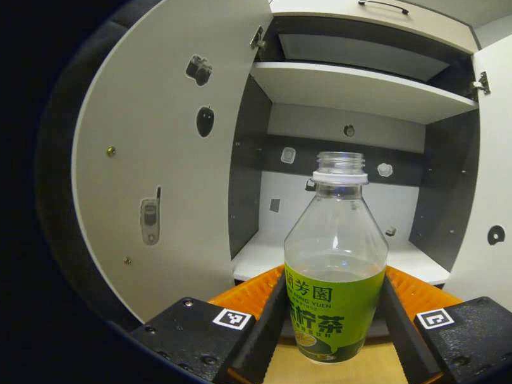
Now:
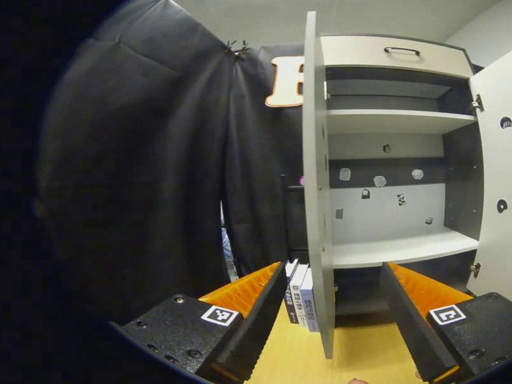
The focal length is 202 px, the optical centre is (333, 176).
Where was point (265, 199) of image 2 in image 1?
hidden
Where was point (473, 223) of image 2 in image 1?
[447, 247]
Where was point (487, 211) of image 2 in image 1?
[470, 237]
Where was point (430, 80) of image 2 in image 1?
[419, 49]
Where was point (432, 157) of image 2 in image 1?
[408, 152]
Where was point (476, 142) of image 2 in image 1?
[473, 136]
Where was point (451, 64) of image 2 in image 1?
[450, 32]
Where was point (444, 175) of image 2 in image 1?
[419, 177]
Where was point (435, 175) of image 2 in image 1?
[408, 175]
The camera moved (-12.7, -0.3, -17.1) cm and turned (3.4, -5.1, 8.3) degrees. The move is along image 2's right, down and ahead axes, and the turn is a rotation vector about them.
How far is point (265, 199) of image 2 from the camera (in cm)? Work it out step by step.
Same point in image 1: hidden, so can't triangulate
Depth ~ 79.9 cm
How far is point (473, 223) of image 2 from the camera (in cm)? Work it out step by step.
Same point in image 1: (447, 247)
Lens distortion: too large to triangulate
Depth ~ 52.9 cm
